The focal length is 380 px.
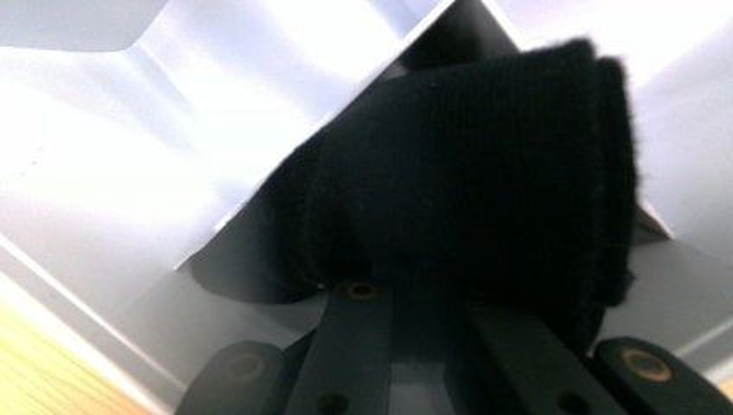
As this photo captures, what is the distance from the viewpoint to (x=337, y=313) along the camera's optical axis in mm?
65

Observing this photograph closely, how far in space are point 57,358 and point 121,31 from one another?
0.138 metres

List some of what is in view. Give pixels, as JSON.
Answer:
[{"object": "rolled black cloth", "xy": [483, 173]}]

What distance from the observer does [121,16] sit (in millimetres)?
103

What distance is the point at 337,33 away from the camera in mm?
111

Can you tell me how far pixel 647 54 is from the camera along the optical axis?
0.352 ft

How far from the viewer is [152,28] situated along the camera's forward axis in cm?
11.4

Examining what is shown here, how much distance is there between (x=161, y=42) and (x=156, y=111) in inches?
0.83

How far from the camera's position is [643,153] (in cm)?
11.7

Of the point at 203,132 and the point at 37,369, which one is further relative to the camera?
the point at 37,369

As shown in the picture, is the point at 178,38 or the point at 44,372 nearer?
the point at 178,38

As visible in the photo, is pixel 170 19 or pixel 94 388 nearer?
pixel 170 19

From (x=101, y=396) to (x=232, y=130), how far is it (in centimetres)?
13.5

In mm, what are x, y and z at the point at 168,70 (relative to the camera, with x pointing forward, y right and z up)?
(118, -62, 44)

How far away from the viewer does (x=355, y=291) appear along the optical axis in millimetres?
74

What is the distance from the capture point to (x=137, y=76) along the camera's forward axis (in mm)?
115

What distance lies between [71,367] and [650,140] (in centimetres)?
23.5

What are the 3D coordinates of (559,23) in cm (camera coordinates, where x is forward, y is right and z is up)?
(10.7, 5.6, 5.3)
